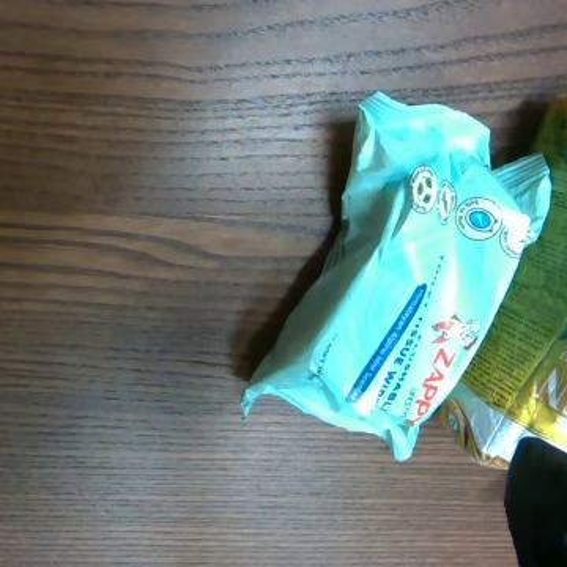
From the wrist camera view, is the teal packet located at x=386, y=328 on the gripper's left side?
No.
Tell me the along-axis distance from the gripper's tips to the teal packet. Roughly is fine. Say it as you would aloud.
Seventy-eight millimetres.
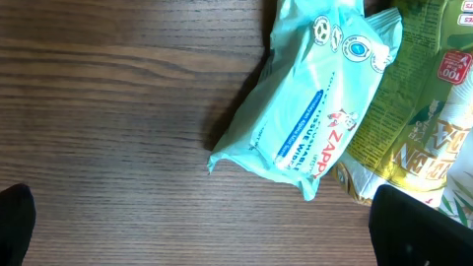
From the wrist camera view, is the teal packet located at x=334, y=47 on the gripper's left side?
No.
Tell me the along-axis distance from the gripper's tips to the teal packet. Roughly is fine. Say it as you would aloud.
Eighty-two millimetres.
